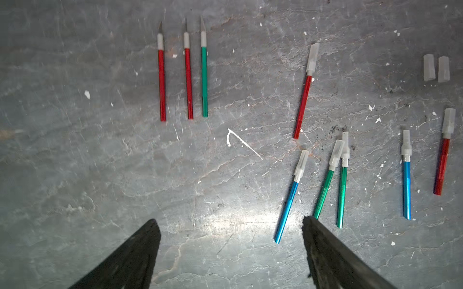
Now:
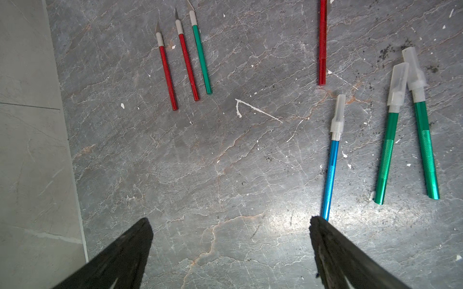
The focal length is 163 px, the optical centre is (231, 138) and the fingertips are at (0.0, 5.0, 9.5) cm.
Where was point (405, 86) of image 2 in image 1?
[340, 155]
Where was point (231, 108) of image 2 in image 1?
[223, 135]
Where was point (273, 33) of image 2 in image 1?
[270, 85]
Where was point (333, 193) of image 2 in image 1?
[287, 220]
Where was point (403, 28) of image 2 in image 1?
[345, 117]
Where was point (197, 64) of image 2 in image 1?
[197, 83]
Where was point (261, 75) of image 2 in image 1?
[253, 116]
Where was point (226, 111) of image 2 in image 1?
[216, 137]
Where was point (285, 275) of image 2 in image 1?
[239, 284]
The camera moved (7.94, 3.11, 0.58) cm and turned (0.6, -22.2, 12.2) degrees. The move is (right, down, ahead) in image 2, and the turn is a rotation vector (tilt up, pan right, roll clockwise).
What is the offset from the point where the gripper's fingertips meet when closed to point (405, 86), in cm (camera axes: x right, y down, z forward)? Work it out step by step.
Match in image 1: (340, 155)
Lens distortion: small
Without the rotation = (340, 155) rotated by (-0.6, 22.2, -12.2) degrees = (474, 122)
Disparity in x = 474 - 405 = 69 px
Pixels from centre = 474 - 231 = 243 px
Depth = (focal length × move right - pixels from centre × move ahead) / disparity = (163 × 7.94 - 243 × 0.58) / 69 = (1294.22 - 140.94) / 69 = 1153.28 / 69 = 16.7 cm
Right of the camera ≈ 18.0 cm
Down from the camera ≈ -5.0 cm
From the fingertips = (right, down, depth) - fingertips = (18.0, -5.0, 16.7) - (0.0, 5.0, 9.5) = (18.0, -10.0, 7.2) cm
Between the fingers? no
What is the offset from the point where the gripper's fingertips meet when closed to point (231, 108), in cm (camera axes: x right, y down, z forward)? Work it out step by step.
Match in image 1: (223, 135)
Lens distortion: small
Without the rotation = (223, 135) rotated by (-0.6, 22.2, -12.2) degrees = (288, 131)
Disparity in x = 288 - 231 = 57 px
Pixels from centre = 288 - 231 = 57 px
Depth = (focal length × move right - pixels from centre × move ahead) / disparity = (163 × 7.94 - 57 × 0.58) / 57 = (1294.22 - 33.06) / 57 = 1261.16 / 57 = 22.1 cm
Right of the camera ≈ 0.1 cm
Down from the camera ≈ -3.9 cm
From the fingertips = (right, down, depth) - fingertips = (0.1, -3.9, 22.1) - (0.0, 5.0, 9.5) = (0.1, -8.9, 12.6) cm
Between the fingers? no
